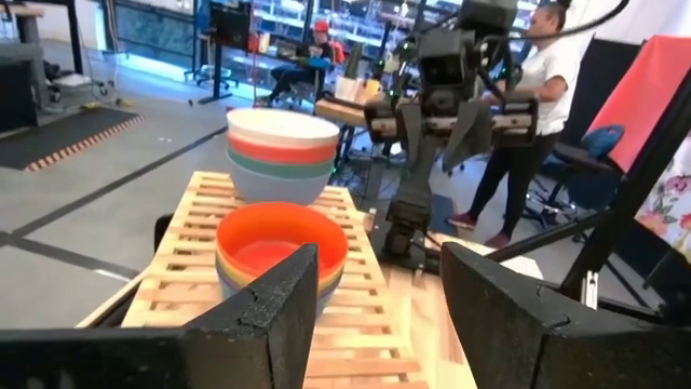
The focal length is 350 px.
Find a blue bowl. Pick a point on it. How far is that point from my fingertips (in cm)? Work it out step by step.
Where the fingertips would meet: pixel (381, 259), depth ≈ 11.0 cm
Blue bowl: pixel (262, 188), depth ≈ 44.3 cm
Ahead = object depth - fingertip depth = 44.3 - 11.0 = 33.3 cm
Right of the fingertips ≈ -11.9 cm
Down from the fingertips ≈ -3.1 cm
Total distance = √(ahead² + right² + down²) = √(33.3² + (-11.9)² + (-3.1)²) = 35.5 cm
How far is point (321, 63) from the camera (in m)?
4.109
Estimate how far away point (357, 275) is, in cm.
42.2
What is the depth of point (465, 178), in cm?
405.2
